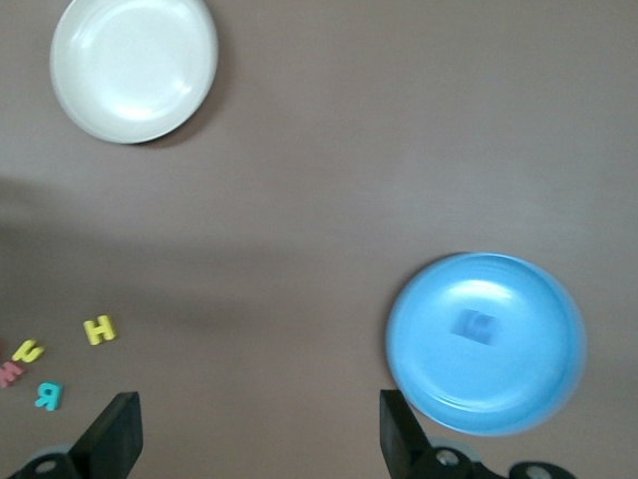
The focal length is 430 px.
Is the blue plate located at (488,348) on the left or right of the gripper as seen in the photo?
I'm going with right.
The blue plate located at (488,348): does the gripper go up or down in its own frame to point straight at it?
Move down.
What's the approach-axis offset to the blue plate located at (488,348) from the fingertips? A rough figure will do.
29 cm ahead.
